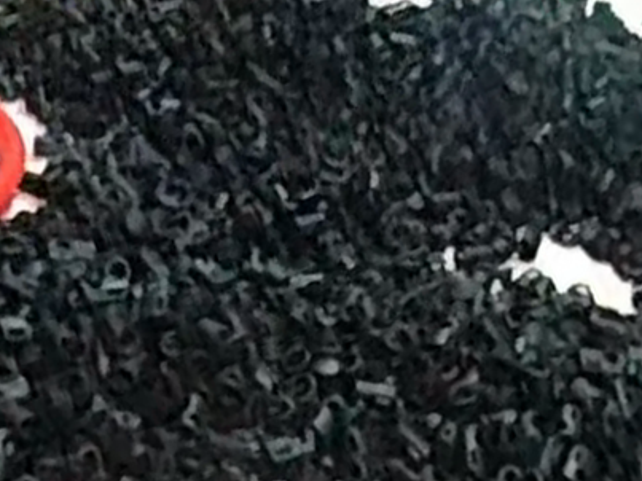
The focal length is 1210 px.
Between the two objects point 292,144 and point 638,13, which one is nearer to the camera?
point 292,144

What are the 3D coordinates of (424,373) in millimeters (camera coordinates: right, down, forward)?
(42, 55, 502)

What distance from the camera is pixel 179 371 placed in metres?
0.46

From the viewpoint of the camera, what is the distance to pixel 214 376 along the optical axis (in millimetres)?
470

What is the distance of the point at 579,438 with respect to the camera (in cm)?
47.3

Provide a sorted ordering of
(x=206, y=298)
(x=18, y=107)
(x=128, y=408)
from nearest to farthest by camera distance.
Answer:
(x=128, y=408) < (x=206, y=298) < (x=18, y=107)

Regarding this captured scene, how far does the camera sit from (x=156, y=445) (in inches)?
17.59

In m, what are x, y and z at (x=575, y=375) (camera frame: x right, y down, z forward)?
(0.105, 0.056, 0.507)

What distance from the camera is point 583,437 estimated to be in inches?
18.68

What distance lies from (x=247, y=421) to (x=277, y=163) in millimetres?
182

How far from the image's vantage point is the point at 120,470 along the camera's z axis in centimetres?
44.0

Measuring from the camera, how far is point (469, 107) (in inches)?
27.47

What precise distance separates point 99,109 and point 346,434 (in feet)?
0.92

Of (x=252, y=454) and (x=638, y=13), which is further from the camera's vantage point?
(x=638, y=13)

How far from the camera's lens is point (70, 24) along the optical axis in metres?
0.73

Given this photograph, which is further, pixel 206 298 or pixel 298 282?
pixel 298 282

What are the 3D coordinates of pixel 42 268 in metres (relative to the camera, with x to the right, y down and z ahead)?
(-0.115, 0.011, 0.491)

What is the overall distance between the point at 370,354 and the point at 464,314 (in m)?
0.06

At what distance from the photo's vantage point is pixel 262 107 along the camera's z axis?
2.125 ft

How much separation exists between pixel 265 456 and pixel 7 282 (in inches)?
5.03

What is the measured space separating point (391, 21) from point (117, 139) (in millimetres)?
187

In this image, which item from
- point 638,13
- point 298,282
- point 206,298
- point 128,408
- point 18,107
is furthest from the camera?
point 638,13

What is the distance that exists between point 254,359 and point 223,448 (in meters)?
0.04
